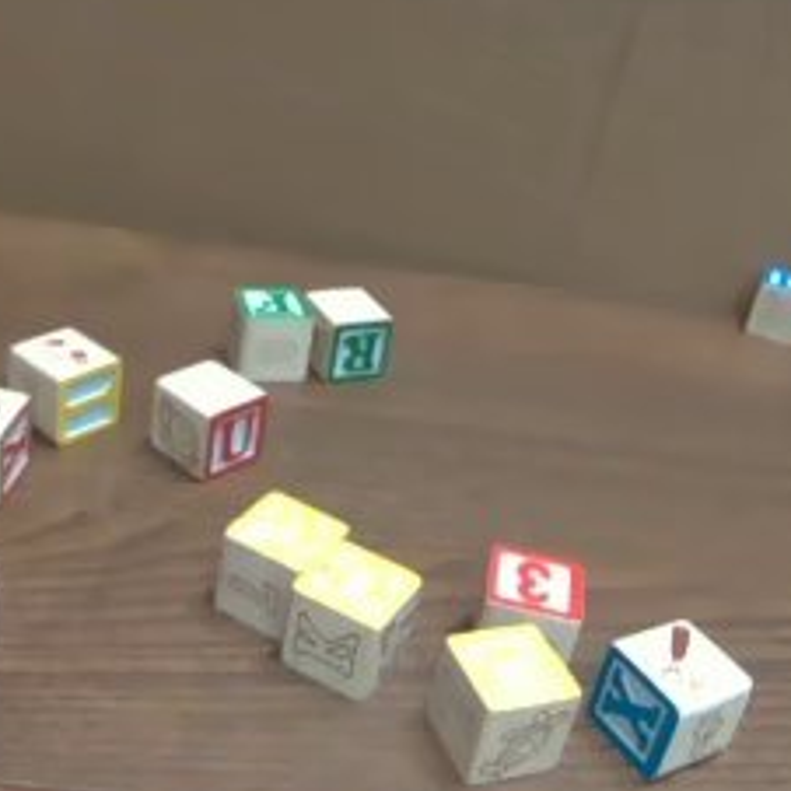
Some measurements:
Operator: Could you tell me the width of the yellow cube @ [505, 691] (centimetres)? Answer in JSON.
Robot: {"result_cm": 4.4}
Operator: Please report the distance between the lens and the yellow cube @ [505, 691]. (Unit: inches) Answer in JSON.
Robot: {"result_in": 12.2}
